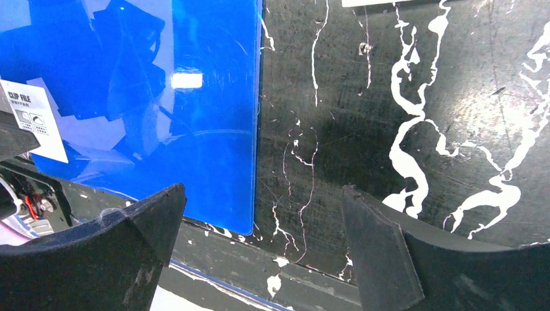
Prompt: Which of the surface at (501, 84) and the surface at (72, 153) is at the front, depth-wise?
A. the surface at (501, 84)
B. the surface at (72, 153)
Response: A

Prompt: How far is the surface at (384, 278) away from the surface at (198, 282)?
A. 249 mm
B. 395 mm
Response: A

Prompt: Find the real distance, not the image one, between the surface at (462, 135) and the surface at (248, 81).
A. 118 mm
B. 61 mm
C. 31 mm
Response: A

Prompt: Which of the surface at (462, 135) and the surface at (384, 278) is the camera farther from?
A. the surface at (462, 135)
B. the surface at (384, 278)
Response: A

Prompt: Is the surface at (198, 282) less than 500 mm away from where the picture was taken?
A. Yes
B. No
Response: A

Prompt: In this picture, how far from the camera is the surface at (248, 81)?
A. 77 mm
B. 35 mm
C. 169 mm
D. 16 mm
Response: C

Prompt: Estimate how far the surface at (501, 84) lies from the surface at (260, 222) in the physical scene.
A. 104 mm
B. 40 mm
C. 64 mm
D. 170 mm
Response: D

